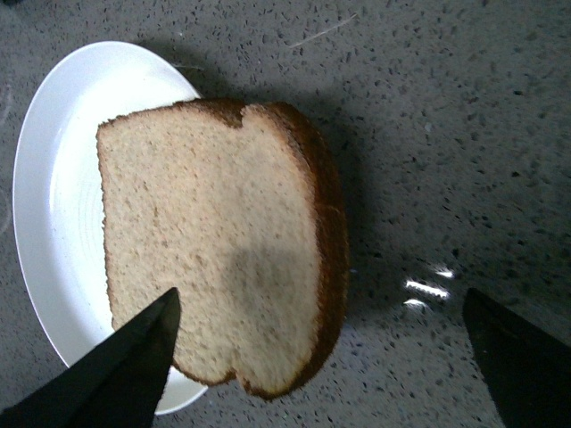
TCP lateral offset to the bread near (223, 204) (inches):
left: 1
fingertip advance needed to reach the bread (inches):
1
